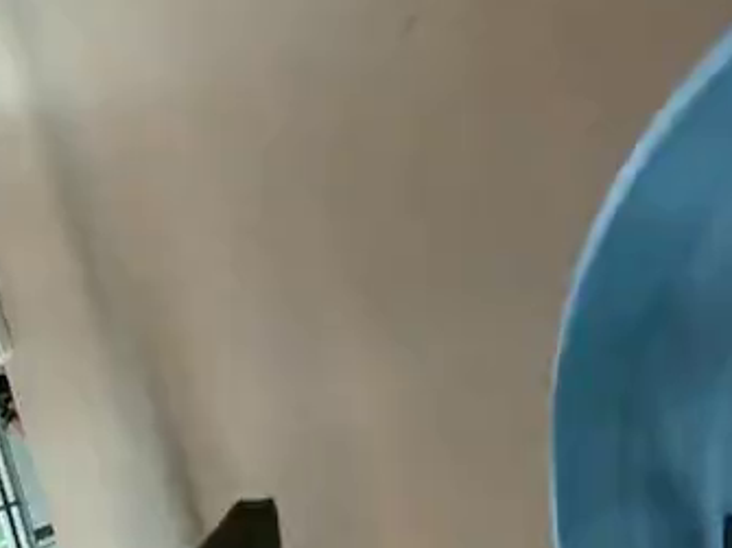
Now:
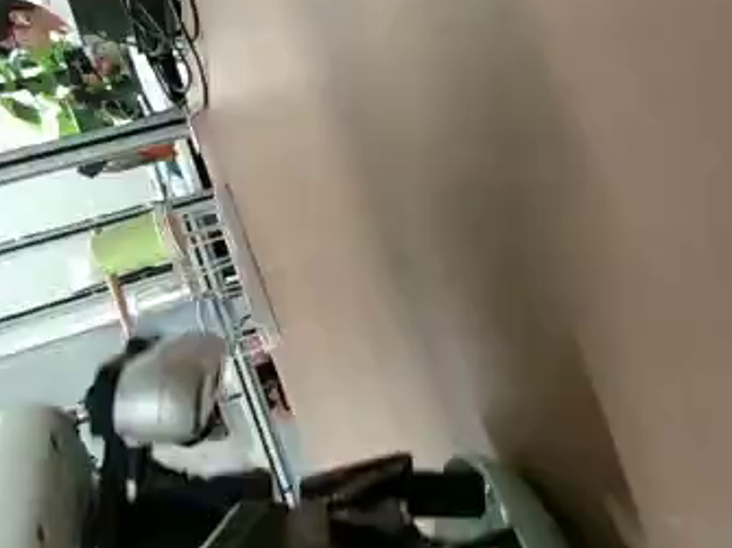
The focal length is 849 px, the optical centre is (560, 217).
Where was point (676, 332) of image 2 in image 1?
[209, 375]
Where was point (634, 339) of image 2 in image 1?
[197, 377]
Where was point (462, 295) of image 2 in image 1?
[128, 338]
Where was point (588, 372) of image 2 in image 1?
[183, 395]
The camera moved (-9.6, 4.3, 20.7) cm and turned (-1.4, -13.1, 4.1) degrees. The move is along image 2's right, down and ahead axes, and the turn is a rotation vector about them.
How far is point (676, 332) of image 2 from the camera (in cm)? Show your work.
In image 1: (209, 375)
Lens distortion: small
With the camera's turn undone = (209, 375) rotated by (1.4, 13.1, -4.1) degrees = (431, 361)
Parallax in x = 431 - 676 = -245 px
Pixels from centre = 431 - 560 = -129 px
Depth = (focal length × move right - pixels from centre × move ahead) / parallax = (849 × (-9.6) - (-129) × 20.7) / (-245) = (-8150.4 - (-2670.3)) / (-245) = -5480.1 / (-245) = 22.4 cm
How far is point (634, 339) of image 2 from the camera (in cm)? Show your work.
In image 1: (197, 377)
Lens distortion: small
With the camera's turn undone = (197, 377) rotated by (1.4, 13.1, -4.1) degrees = (421, 363)
Parallax in x = 421 - 634 = -213 px
Pixels from centre = 421 - 560 = -139 px
Depth = (focal length × move right - pixels from centre × move ahead) / parallax = (849 × (-9.6) - (-139) × 20.7) / (-213) = (-8150.4 - (-2877.3)) / (-213) = -5273.1 / (-213) = 24.8 cm
